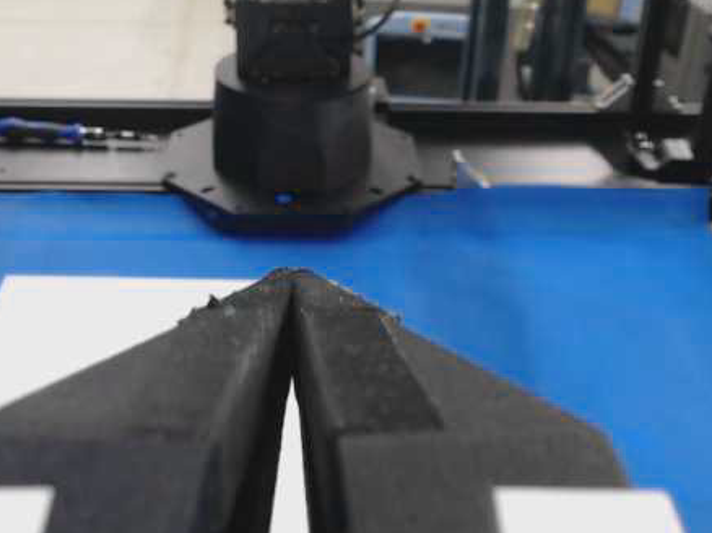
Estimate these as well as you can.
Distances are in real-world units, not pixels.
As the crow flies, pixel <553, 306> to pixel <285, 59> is 61.1 centimeters.
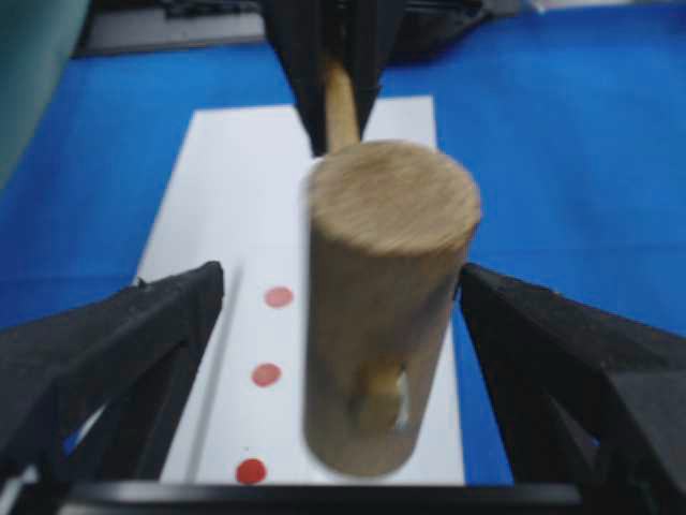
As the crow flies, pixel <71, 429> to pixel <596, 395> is 7.2 centimeters.
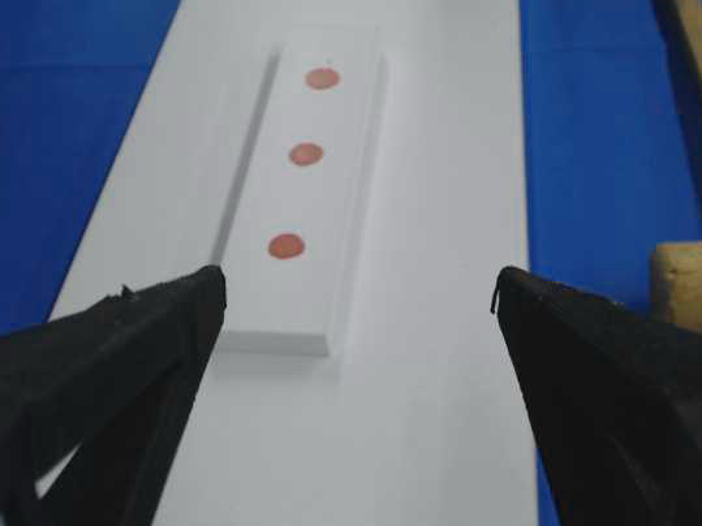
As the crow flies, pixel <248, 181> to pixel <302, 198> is 3.1 centimeters.
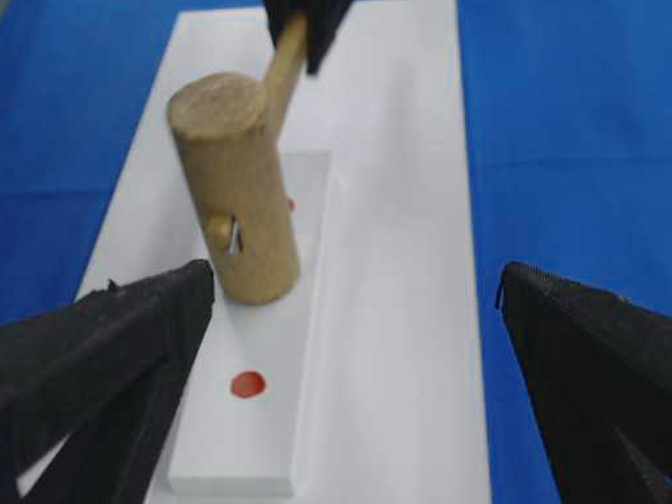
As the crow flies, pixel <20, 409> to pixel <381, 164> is 43.6 centimeters.
